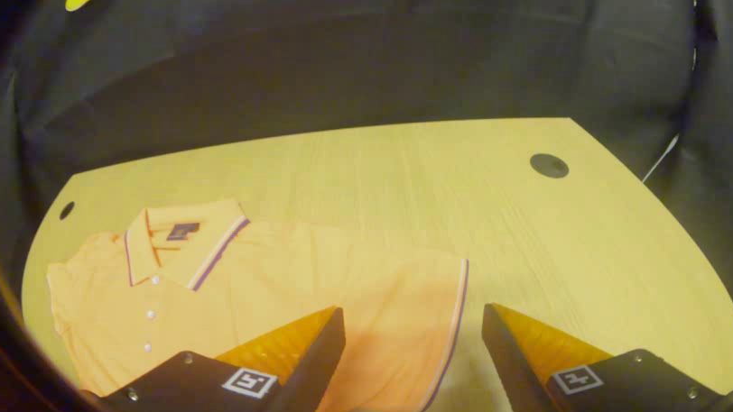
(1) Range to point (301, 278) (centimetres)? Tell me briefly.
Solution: Approximately 24cm.
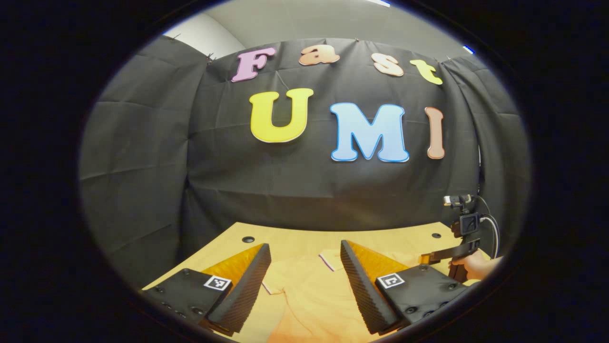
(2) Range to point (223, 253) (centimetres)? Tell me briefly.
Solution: Approximately 45cm.
